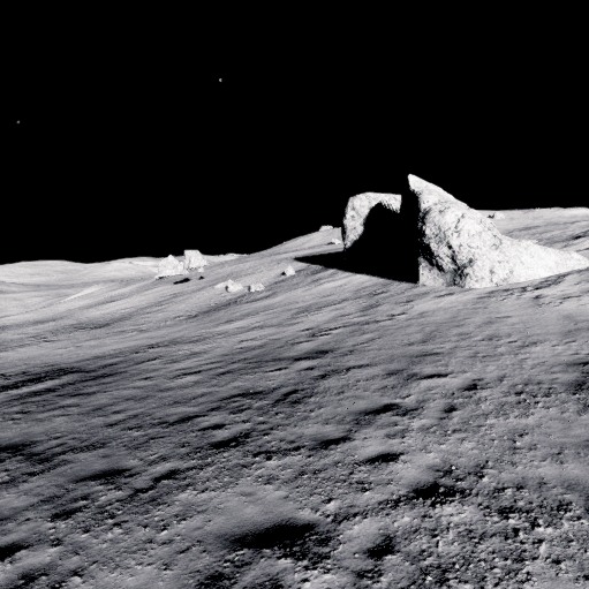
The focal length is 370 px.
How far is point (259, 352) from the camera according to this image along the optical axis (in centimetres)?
1600

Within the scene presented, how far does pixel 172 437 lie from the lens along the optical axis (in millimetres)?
8641

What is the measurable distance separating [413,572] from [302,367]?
27.6 feet

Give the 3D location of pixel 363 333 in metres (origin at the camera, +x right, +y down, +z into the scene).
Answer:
(2.92, 1.62, 15.77)

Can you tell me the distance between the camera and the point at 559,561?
4203 millimetres

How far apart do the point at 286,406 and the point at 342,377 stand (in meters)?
2.21

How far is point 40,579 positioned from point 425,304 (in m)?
17.3

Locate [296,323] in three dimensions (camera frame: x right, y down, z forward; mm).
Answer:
(130, 1570, 20796)

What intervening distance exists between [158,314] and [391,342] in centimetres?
3185

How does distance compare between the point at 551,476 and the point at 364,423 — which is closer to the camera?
the point at 551,476

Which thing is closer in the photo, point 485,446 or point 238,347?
point 485,446

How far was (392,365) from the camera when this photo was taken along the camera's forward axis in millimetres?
11314

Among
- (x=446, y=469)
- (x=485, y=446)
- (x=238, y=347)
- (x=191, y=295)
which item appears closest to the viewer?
(x=446, y=469)

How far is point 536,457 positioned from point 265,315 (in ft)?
66.3

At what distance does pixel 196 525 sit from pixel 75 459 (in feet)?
14.4

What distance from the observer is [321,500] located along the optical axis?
5646 millimetres

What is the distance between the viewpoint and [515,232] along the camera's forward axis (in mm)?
33775

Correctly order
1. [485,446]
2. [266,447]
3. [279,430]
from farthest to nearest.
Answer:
[279,430], [266,447], [485,446]

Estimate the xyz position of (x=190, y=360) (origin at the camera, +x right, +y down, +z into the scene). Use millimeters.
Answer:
(-4679, 2927, 16914)

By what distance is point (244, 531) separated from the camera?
5224mm

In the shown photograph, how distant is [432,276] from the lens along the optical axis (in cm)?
2265

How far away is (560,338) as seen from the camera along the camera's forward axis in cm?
1165
